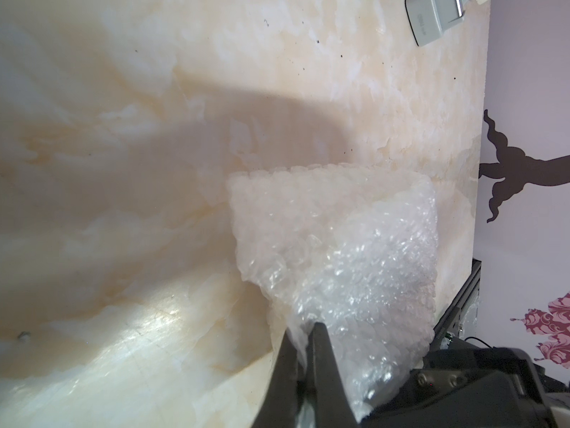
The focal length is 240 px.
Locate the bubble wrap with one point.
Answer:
[345, 240]

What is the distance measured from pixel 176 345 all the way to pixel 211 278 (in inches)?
1.27

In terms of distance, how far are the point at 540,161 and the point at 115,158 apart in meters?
0.711

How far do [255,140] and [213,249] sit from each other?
0.199ft

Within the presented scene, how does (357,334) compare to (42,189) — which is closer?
(42,189)

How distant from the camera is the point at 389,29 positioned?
213mm

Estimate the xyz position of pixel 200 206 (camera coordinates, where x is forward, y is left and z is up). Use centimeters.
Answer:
(12.1, 4.1, 0.4)

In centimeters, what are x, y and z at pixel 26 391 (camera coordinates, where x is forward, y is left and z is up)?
(9.0, 8.9, -5.7)

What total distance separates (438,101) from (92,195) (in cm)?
37.7

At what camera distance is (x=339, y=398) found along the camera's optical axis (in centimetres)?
6.0

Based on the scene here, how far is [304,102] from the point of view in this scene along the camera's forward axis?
0.156 m

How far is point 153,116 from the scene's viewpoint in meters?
0.104

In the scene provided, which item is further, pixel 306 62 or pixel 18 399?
pixel 306 62

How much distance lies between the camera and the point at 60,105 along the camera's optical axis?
8.6cm

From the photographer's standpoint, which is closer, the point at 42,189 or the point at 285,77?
the point at 42,189

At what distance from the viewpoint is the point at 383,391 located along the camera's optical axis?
0.374 feet

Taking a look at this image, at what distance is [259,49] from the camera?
5.14 inches

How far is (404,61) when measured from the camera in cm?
23.8
